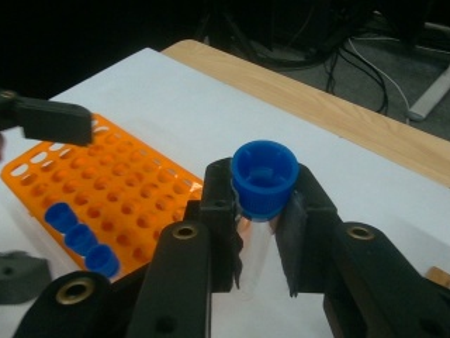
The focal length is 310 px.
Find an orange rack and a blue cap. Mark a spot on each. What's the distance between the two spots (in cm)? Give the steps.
Orange rack: at (101, 183), depth ~ 30.6 cm
Blue cap: at (265, 175), depth ~ 9.2 cm
Gap in the image plane ~ 13.6 cm
Depth gap = 30.6 - 9.2 = 21.4 cm
Distance = sqrt(gap in the image plane**2 + depth gap**2) = sqrt(13.6**2 + 21.4**2) = 25.4 cm
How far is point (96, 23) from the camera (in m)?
1.07
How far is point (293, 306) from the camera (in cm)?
25.6
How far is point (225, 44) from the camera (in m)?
1.57
